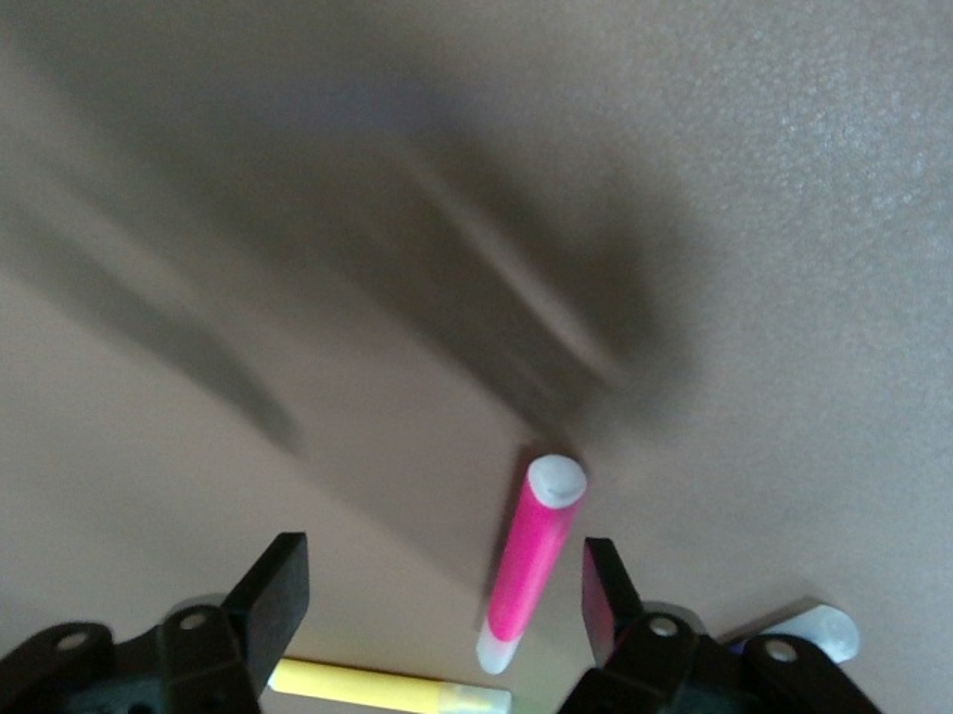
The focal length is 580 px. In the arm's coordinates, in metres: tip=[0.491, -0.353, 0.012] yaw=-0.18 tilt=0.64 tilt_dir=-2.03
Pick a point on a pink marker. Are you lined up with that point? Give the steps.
Pink marker: at (554, 487)
Where the gripper would land if lowered vertically: (458, 526)
Offset right in the image ≈ 0.028 m
Offset up in the image ≈ 0.037 m
Image right, in the arm's axes = (cos(yaw), sin(yaw)) = (cos(-0.18), sin(-0.18)) = (0.984, -0.179)
Image up, in the arm's axes = (-sin(yaw), cos(yaw)) = (0.179, 0.984)
Move = offset right × image right + offset up × image up = 0.028 × (0.984, -0.179) + 0.037 × (0.179, 0.984) = (0.034, 0.031) m
Goal = tip + move = (0.491, -0.353) + (0.034, 0.031) = (0.525, -0.322) m
Distance to move = √(0.034² + 0.031²) = 0.046 m
Lined up (within 0.02 m)? 0.046 ≥ 0.02, so no
